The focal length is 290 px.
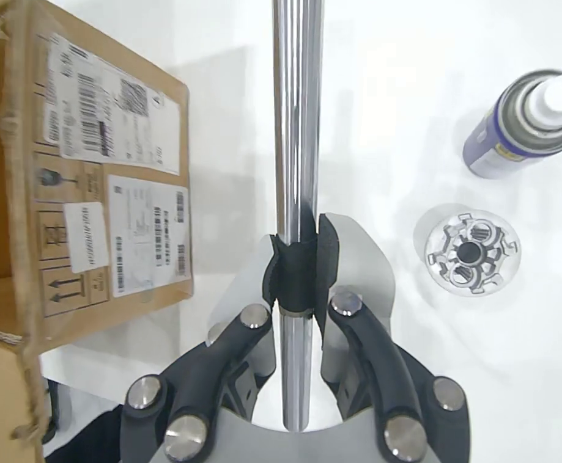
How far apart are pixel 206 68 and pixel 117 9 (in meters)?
0.172

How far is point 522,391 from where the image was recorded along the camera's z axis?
220 mm

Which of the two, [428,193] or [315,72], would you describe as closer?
[315,72]

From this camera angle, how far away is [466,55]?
221 mm

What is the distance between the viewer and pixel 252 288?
0.328 feet

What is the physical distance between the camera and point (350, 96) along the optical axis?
10.34 inches

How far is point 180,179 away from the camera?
323 millimetres

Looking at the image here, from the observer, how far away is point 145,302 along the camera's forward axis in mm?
283

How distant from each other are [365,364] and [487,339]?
0.746ft

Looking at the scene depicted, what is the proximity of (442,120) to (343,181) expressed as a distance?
100 mm

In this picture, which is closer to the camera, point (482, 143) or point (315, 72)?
point (315, 72)

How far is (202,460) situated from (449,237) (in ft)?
0.609

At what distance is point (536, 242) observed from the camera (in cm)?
21.2

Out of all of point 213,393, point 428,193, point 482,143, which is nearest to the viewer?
point 213,393

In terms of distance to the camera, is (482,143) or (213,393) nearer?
(213,393)

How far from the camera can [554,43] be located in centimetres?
19.5

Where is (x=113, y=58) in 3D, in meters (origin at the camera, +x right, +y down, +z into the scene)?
(-0.133, -0.136, 0.234)

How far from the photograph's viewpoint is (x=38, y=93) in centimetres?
18.3

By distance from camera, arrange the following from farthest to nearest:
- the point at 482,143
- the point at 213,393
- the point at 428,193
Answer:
the point at 428,193
the point at 482,143
the point at 213,393

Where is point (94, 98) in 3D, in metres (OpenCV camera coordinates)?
(-0.138, -0.098, 0.222)

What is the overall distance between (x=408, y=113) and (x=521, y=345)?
21.6 cm

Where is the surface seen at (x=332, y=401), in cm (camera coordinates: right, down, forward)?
(5.0, 16.8, 28.9)

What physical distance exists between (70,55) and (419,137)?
0.881 feet
